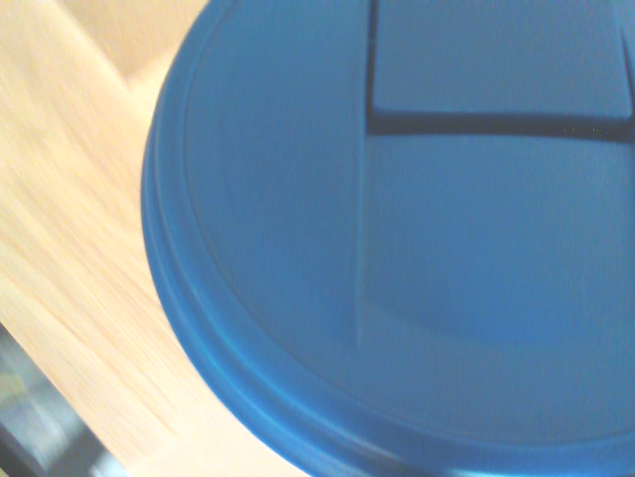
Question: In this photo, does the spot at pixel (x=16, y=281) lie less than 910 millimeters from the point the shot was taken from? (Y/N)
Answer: Y.

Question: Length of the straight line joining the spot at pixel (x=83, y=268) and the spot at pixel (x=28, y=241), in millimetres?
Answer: 36 millimeters.

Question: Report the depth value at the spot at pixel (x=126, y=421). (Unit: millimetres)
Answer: 392 millimeters.

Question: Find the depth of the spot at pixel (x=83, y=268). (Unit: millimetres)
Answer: 378 millimeters.

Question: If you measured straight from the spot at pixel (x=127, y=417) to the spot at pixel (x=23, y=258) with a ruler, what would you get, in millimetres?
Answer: 120 millimeters.

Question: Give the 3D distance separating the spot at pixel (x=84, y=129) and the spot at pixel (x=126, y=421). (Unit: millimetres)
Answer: 187 millimeters.

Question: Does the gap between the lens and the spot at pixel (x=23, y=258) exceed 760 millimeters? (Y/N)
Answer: N.

